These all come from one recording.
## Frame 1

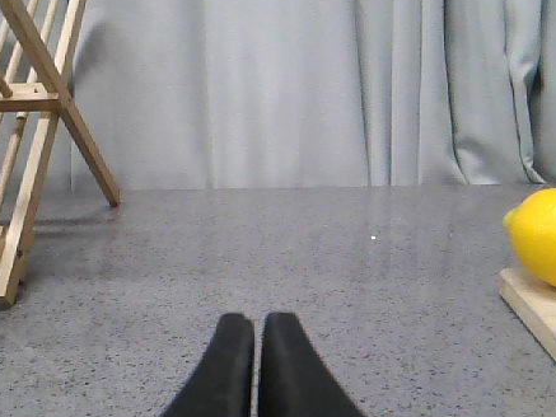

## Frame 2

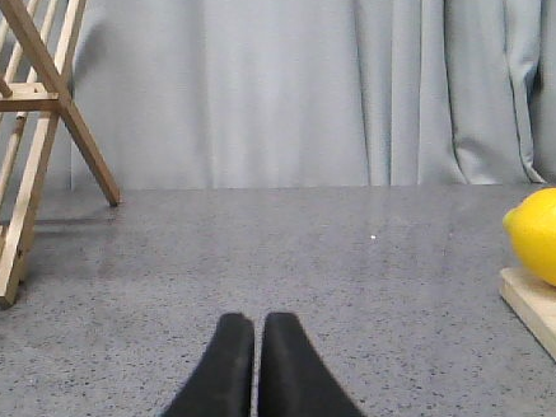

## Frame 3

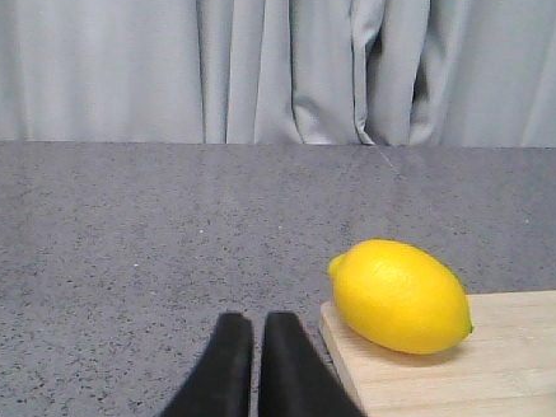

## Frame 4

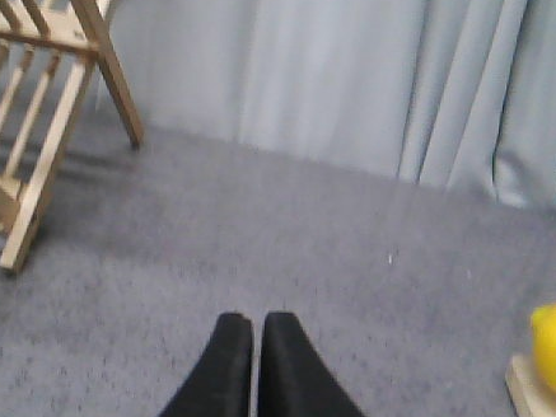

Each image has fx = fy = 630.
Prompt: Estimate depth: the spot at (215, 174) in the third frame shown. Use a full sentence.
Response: The image puts the spot at (215, 174) in the third frame shown at a depth of 65.5 cm.

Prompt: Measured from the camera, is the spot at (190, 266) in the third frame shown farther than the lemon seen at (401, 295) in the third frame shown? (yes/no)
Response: Yes

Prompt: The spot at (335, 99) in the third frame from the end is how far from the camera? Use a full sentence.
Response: Along the camera's viewing axis, the spot at (335, 99) in the third frame from the end is 75.1 cm out.

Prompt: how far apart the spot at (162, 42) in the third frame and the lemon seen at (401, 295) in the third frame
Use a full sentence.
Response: The distance from the spot at (162, 42) in the third frame to the lemon seen at (401, 295) in the third frame is 41.6 cm.

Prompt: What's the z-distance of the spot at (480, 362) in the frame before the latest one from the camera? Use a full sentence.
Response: Seen from the camera, the spot at (480, 362) in the frame before the latest one lies at a depth of 40.7 cm.

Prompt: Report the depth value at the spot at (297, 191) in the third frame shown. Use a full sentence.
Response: The spot at (297, 191) in the third frame shown appears at a camera distance of 63.8 cm.

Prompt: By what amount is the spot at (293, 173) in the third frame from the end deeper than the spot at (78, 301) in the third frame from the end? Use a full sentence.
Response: Compared with the spot at (78, 301) in the third frame from the end, the spot at (293, 173) in the third frame from the end is farther from the lens by 32.0 cm.

